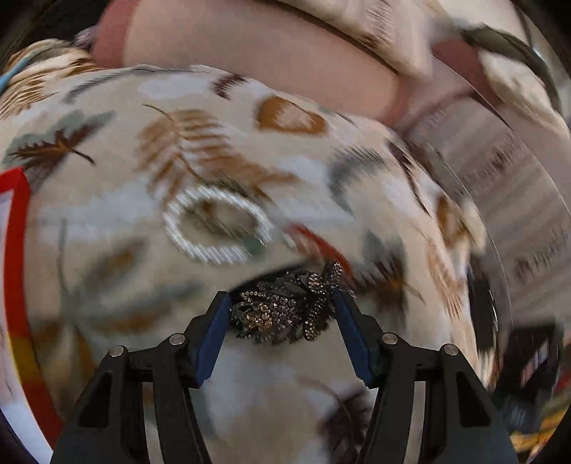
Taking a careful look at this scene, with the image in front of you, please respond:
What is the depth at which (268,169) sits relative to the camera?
21.0cm

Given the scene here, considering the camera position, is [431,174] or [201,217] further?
[431,174]

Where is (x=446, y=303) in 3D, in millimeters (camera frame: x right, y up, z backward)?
(246, -97, -255)

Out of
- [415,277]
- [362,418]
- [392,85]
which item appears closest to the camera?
[362,418]

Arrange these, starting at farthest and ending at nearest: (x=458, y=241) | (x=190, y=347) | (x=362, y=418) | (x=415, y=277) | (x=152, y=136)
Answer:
(x=458, y=241), (x=415, y=277), (x=152, y=136), (x=362, y=418), (x=190, y=347)

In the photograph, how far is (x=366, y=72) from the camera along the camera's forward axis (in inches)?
14.73

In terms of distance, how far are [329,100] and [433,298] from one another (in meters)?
0.443

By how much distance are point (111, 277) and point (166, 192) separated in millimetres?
78

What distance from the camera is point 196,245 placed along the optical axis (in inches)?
5.65

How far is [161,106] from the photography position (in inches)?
7.45

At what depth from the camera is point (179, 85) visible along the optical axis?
0.224 metres

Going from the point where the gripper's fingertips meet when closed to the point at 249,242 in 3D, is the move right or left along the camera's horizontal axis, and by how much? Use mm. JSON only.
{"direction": "left", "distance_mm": 26}

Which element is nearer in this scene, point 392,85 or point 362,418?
point 362,418

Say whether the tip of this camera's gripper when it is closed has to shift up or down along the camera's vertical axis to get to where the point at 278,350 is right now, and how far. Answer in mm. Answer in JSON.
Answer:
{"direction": "down", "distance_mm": 41}

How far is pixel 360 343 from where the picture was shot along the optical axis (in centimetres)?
7.7

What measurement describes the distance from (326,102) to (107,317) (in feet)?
1.714

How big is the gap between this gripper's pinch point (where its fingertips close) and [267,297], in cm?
1.0

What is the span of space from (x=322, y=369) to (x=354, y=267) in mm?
102

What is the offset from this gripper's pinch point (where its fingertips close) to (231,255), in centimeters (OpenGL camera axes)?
(-3.7, 2.3, -2.2)

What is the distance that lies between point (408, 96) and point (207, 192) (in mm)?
661

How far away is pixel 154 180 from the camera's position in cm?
14.9

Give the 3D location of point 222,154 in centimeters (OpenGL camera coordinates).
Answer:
(-5.9, 8.1, -19.3)

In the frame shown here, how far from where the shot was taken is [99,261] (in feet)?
0.339

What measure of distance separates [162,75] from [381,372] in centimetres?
40.2

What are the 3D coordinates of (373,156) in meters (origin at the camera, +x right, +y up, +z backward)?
(0.162, 0.150, -0.354)

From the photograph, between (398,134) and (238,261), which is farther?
(398,134)

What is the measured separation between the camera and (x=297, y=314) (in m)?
0.134
